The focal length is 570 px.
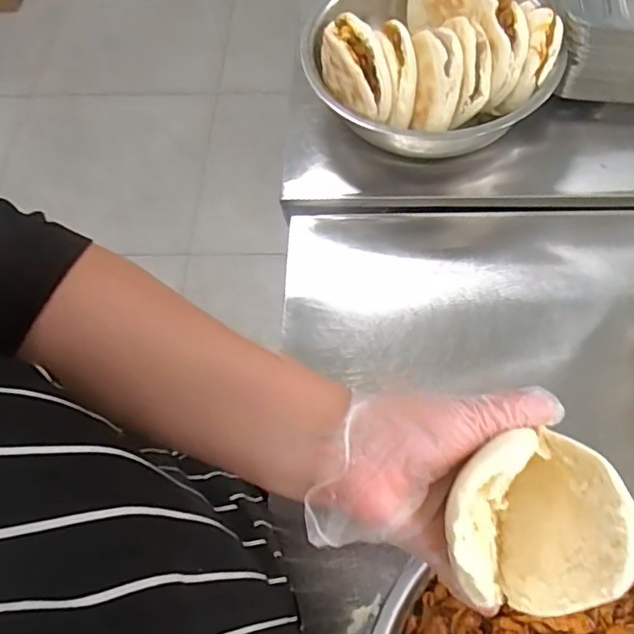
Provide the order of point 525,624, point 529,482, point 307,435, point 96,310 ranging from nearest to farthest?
point 307,435 → point 96,310 → point 529,482 → point 525,624

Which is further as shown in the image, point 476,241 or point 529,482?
point 476,241

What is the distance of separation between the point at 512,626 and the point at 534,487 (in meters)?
0.115

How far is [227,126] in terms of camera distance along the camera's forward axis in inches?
72.31

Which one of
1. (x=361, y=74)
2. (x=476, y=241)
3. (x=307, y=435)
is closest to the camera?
(x=307, y=435)

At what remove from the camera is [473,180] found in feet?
2.197

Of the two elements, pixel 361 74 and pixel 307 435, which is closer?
pixel 307 435

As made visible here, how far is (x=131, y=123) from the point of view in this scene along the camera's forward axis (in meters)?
1.894

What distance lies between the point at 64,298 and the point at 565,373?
1.644 ft

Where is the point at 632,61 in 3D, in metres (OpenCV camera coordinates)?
(0.340, -0.276, 0.577)

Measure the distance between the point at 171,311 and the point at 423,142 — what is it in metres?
0.375

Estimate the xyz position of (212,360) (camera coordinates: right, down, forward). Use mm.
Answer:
(-53, 22, 303)

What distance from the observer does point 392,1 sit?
71.0cm

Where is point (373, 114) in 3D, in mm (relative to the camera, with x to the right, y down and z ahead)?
(58, -206, 571)

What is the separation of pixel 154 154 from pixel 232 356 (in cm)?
177.5

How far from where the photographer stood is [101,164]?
198.2cm

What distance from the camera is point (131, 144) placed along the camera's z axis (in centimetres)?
193.0

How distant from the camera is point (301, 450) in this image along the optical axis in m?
0.278

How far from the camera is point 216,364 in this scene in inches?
11.84

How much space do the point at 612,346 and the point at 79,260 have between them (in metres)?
0.507

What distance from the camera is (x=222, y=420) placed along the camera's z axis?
0.290 metres

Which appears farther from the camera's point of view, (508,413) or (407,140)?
(407,140)

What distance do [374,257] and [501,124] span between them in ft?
1.765
